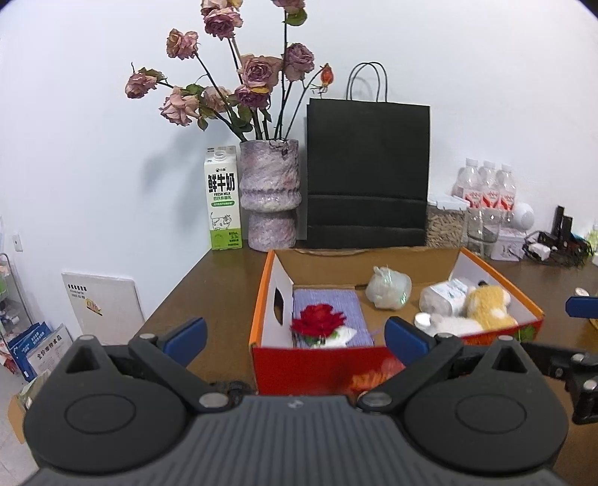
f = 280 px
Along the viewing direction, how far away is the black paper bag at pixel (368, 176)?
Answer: 544 millimeters.
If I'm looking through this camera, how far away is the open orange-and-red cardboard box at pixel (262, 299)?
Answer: 291 millimeters.
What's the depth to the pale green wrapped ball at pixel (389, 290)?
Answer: 364 millimeters.
